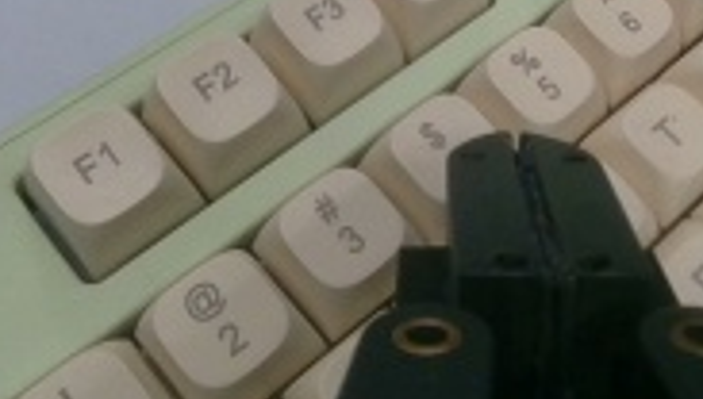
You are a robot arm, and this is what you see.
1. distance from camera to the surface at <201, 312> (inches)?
4.1
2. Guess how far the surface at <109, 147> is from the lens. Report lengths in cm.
11.2
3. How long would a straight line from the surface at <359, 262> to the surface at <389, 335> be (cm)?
3.8
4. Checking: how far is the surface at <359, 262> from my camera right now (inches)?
4.3
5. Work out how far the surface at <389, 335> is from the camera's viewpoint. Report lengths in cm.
7.0
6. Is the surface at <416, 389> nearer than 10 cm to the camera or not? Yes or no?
yes
